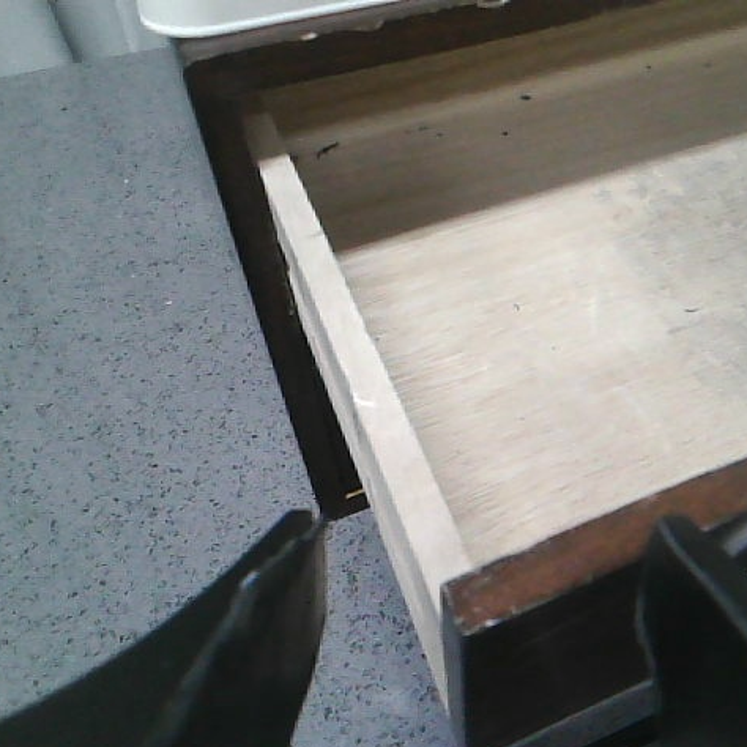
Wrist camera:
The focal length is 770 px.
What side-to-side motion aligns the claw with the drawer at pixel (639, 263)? It comes to 5.6 cm right.
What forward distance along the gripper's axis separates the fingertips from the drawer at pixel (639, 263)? About 17.0 cm along the axis.
